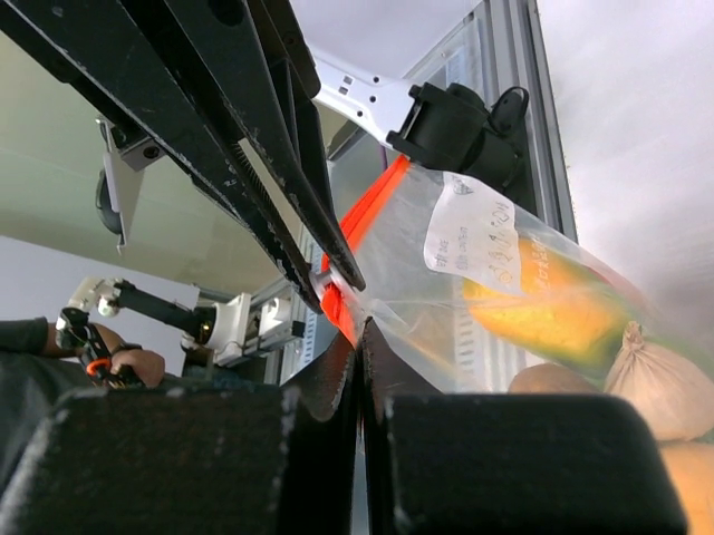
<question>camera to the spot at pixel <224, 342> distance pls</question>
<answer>Roughly 0.974 meters from the viewpoint.</answer>
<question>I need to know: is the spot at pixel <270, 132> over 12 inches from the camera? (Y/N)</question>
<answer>N</answer>
